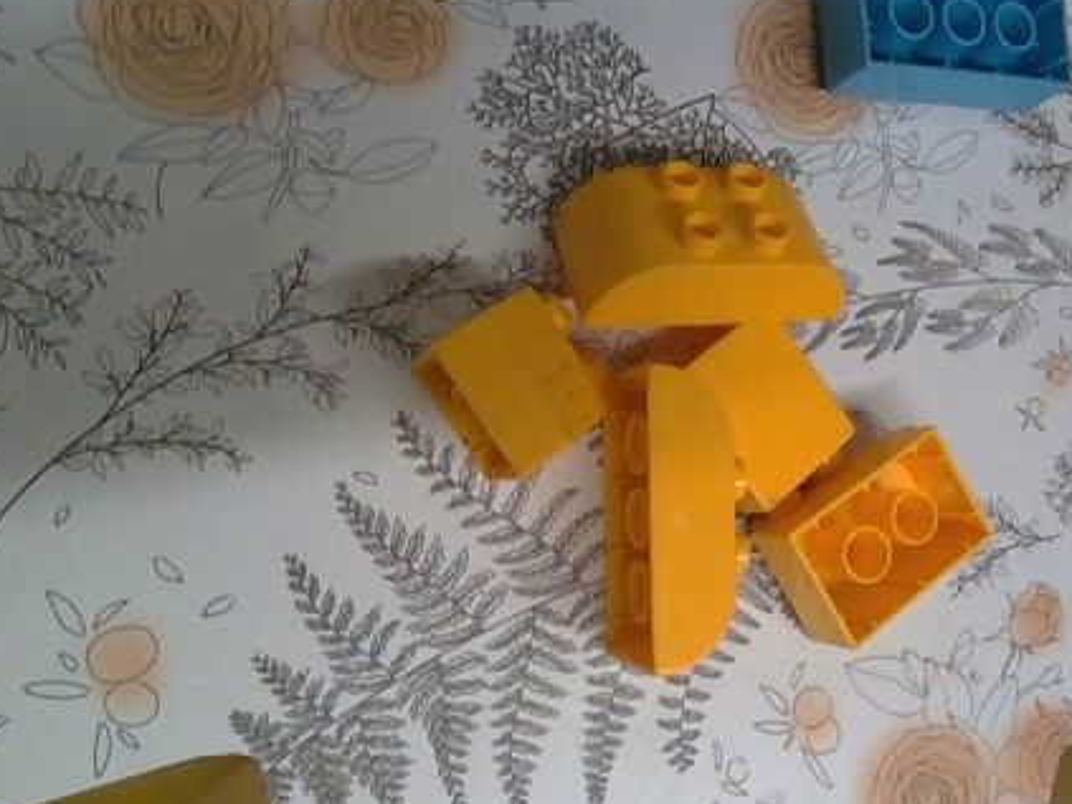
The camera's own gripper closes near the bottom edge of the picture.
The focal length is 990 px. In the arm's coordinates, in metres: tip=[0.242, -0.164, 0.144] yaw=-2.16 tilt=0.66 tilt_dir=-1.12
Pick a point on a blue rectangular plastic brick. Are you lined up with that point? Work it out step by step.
Blue rectangular plastic brick: pixel (918, 24)
Going straight down, the gripper lands at: (439, 653)
Offset right in the image ~ 0.114 m
Offset up in the image ~ 0.151 m
Image right, in the arm's axes = (cos(yaw), sin(yaw)) = (cos(-2.16), sin(-2.16)) = (-0.556, -0.831)
Image up, in the arm's axes = (-sin(yaw), cos(yaw)) = (0.831, -0.556)
Move = offset right * image right + offset up * image up = 0.114 * (-0.556, -0.831) + 0.151 * (0.831, -0.556) = (0.062, -0.179) m
Goal = tip + move = (0.242, -0.164) + (0.062, -0.179) = (0.304, -0.343) m
Length of the move = sqrt(0.062**2 + (-0.179)**2) = 0.189 m
Lined up (within 0.02 m)? 0.189 >= 0.02, so no
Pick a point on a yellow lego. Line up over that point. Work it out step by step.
Yellow lego: pixel (675, 242)
Going straight down, the gripper lands at: (439, 653)
Offset right in the image ~ 0.044 m
Offset up in the image ~ 0.087 m
Image right, in the arm's axes = (cos(yaw), sin(yaw)) = (cos(-2.16), sin(-2.16)) = (-0.556, -0.831)
Image up, in the arm's axes = (-sin(yaw), cos(yaw)) = (0.831, -0.556)
Move = offset right * image right + offset up * image up = 0.044 * (-0.556, -0.831) + 0.087 * (0.831, -0.556) = (0.048, -0.085) m
Goal = tip + move = (0.242, -0.164) + (0.048, -0.085) = (0.290, -0.249) m
Length of the move = sqrt(0.048**2 + (-0.085)**2) = 0.098 m
Already lined up (within 0.02 m)? 0.098 >= 0.02, so no
